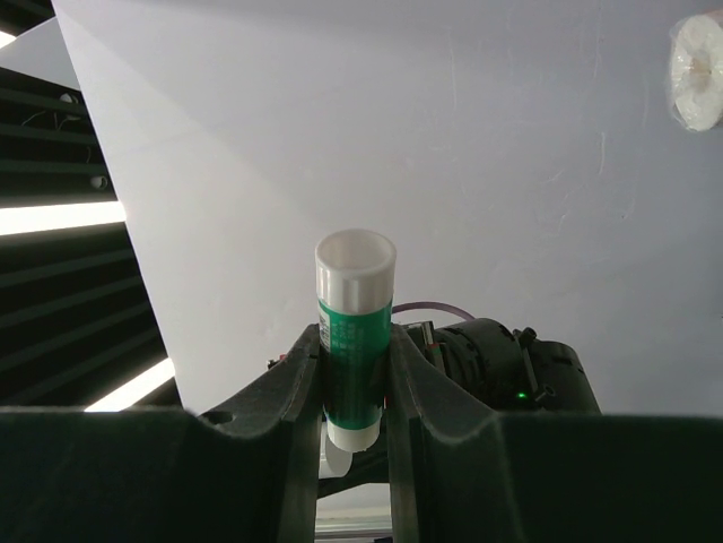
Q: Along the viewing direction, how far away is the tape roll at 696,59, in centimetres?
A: 42.0
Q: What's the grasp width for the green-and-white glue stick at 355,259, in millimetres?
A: 18
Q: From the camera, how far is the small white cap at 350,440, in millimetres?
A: 135
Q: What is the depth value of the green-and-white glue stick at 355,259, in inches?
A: 4.1
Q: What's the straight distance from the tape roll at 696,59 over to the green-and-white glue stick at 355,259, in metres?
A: 0.493
